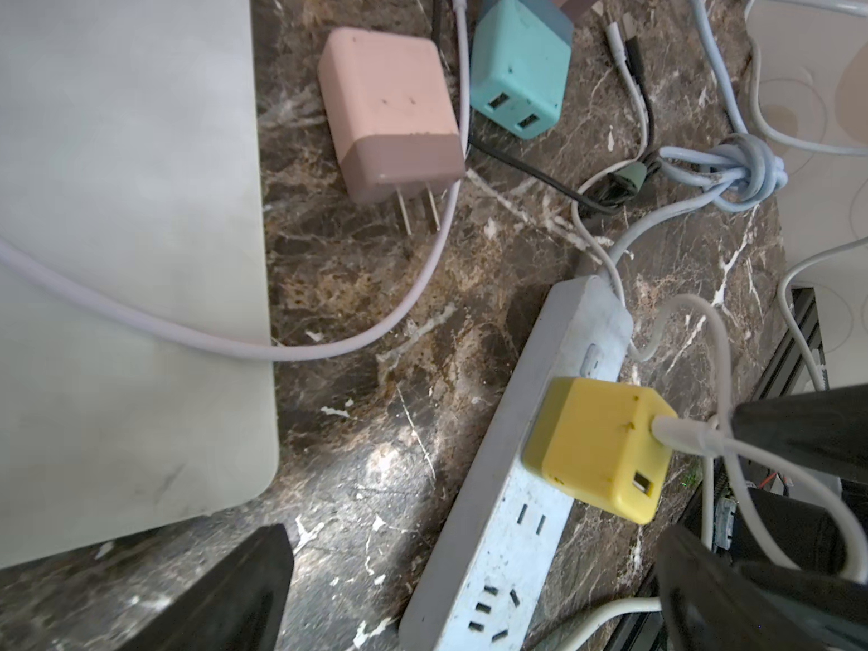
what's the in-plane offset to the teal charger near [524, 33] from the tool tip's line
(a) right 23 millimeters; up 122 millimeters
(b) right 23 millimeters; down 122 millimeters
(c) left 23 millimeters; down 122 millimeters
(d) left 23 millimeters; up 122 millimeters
a

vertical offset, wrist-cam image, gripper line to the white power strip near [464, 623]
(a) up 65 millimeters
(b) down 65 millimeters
b

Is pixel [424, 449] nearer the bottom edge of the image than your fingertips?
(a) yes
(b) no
b

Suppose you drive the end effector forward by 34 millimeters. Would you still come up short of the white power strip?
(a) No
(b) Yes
a

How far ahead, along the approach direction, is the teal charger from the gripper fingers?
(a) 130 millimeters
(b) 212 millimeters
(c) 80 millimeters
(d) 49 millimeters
a

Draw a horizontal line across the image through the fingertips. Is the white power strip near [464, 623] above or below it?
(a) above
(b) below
b

